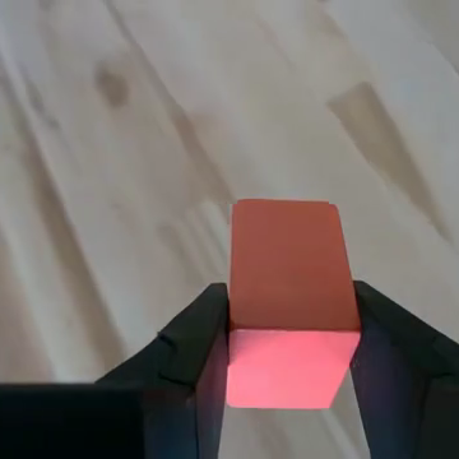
How broad is the red block @ 283,260?
Answer: 29 mm
Roughly how long would you say the red block @ 283,260 is?
Answer: 59 mm
Find the depth of the red block @ 283,260.
Answer: 105 mm
